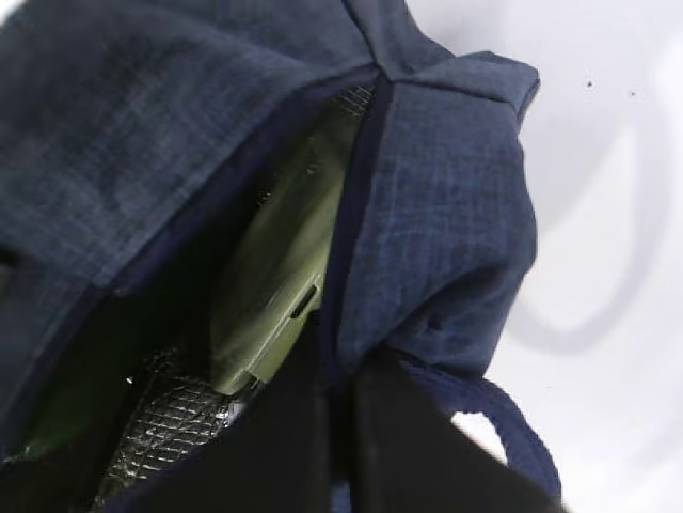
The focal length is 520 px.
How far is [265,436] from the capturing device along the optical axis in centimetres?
7.1

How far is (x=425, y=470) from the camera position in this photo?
6.3 cm

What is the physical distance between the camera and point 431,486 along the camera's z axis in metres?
0.06

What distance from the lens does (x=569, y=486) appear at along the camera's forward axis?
318 mm

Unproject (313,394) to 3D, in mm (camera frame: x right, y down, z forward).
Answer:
(-5, 25, 83)

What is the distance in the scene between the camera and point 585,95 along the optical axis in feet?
0.98

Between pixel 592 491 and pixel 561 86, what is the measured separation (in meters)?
0.24

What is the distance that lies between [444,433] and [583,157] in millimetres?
269

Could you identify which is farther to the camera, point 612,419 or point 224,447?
point 612,419

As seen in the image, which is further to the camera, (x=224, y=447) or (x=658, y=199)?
(x=658, y=199)

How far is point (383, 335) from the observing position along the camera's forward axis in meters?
0.10

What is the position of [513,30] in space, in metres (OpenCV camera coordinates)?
(0.098, -0.119, 0.303)

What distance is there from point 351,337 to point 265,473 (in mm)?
39

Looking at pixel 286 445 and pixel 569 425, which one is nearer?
pixel 286 445

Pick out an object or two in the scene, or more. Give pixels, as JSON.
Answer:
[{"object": "lunch bag", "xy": [448, 213]}, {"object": "lunch box", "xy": [272, 288]}]

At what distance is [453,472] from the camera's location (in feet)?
0.20

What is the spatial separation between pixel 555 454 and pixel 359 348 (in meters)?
0.28

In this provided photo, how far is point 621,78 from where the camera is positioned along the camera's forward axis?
0.29 metres
